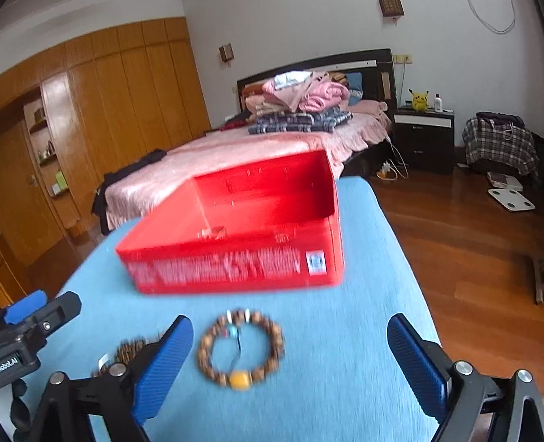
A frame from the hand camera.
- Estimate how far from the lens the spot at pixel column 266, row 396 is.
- Estimated at 13.7 cm.
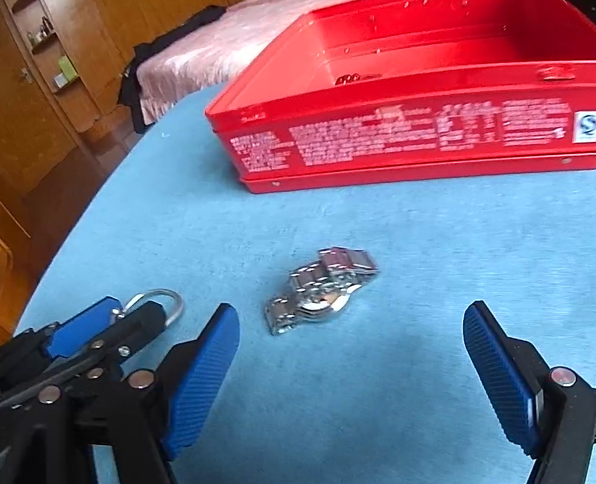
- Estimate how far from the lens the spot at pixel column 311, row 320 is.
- Estimated at 16.1 cm.
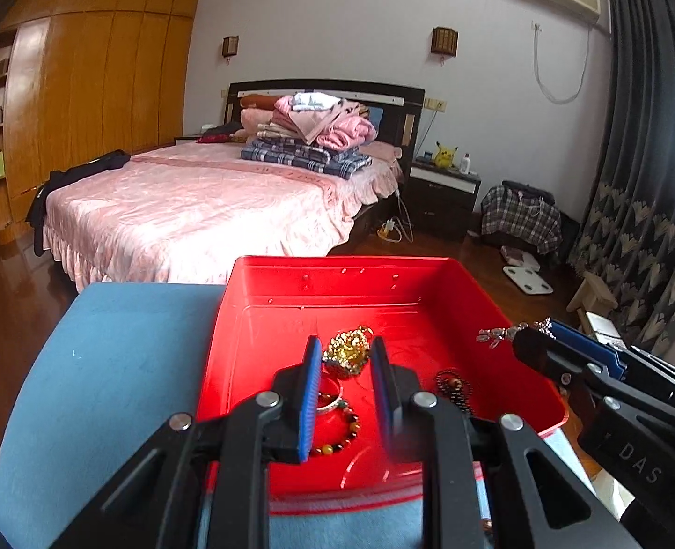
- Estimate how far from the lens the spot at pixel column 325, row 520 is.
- Estimated at 13.8 cm.
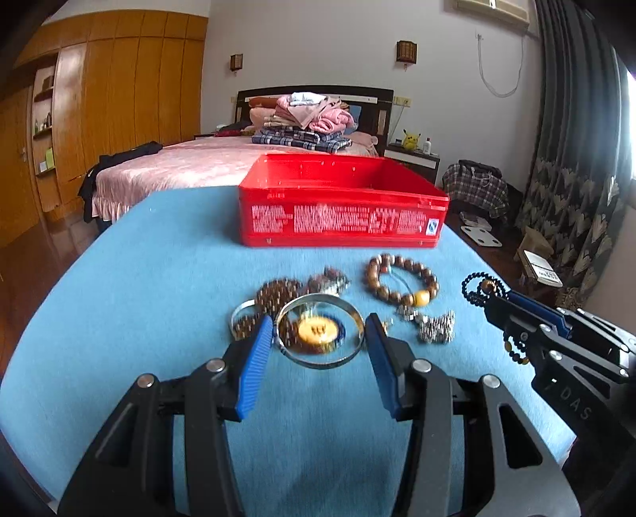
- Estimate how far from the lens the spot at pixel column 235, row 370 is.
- Estimated at 7.4 cm.
